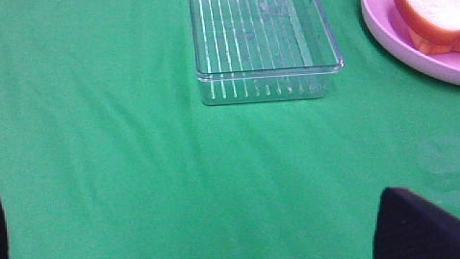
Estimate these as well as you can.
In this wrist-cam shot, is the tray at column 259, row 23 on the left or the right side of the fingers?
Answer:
Right.
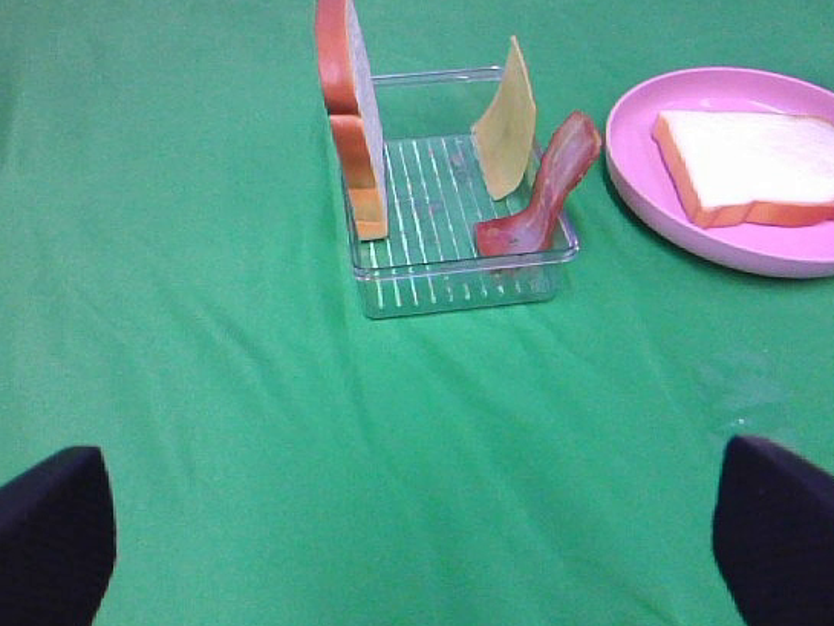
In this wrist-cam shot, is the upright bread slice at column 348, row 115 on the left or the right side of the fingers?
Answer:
Left.
